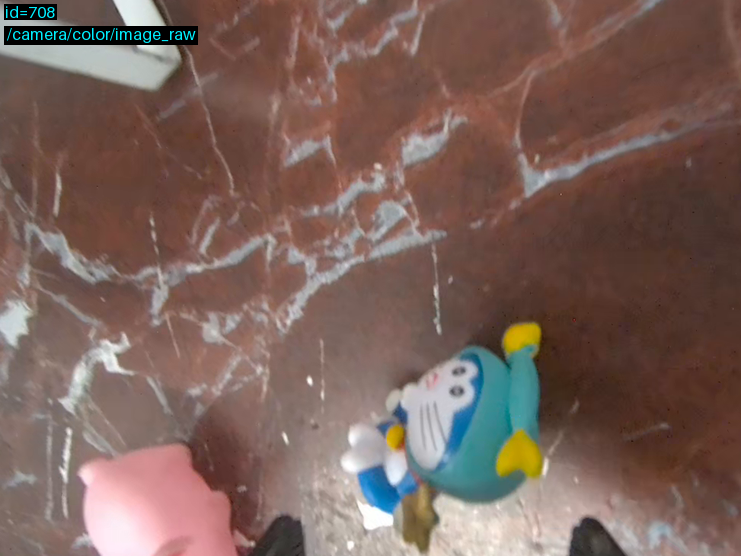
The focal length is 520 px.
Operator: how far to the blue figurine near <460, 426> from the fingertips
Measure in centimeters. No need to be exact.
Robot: 2 centimeters.
